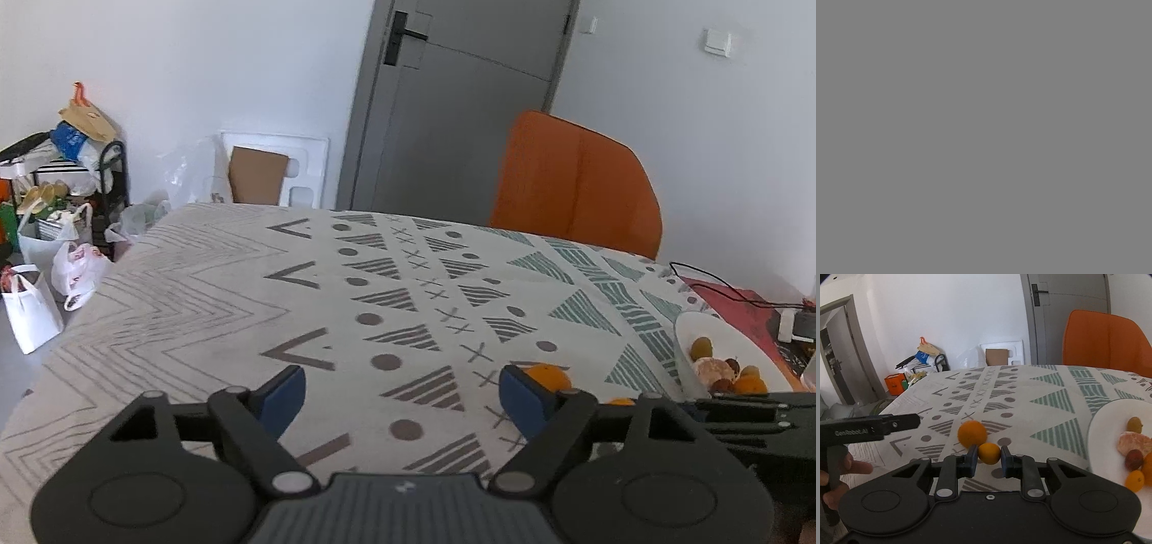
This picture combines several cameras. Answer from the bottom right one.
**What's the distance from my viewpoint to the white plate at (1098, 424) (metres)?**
0.152 m

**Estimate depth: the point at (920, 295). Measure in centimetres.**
132.7 cm

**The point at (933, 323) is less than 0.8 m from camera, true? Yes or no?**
no

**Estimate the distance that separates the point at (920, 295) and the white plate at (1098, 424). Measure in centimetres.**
205.4 cm

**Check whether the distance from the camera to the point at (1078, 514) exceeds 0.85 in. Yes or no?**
yes

